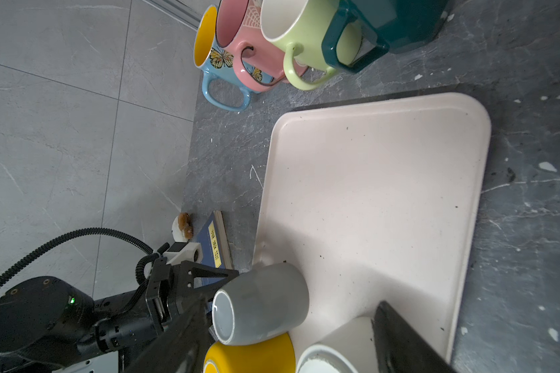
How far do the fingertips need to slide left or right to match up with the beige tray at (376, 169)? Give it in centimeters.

8.9 centimeters to the right

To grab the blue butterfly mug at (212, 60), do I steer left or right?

left

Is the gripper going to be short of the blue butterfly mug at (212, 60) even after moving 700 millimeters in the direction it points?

no

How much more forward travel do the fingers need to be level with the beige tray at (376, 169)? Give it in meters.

0.161 meters

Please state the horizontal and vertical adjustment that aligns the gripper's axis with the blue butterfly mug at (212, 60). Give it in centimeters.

12.1 centimeters to the left; 9.2 centimeters up

